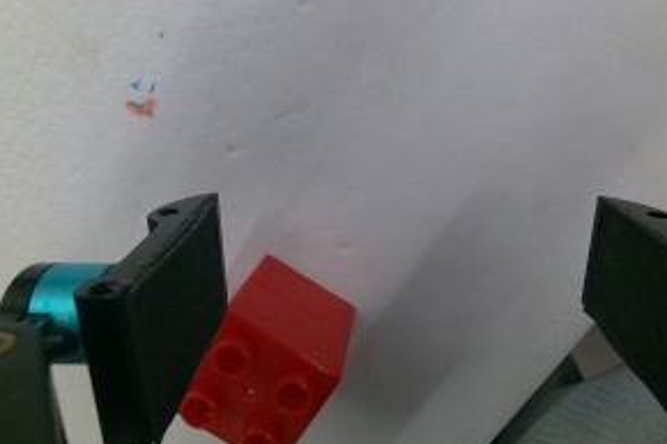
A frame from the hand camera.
est. length of the red brick: 4.5 centimeters
width (the red brick): 2.8 centimeters
Distance (the white worktop near (445, 97), the red brick near (270, 373)): 8.1 centimeters
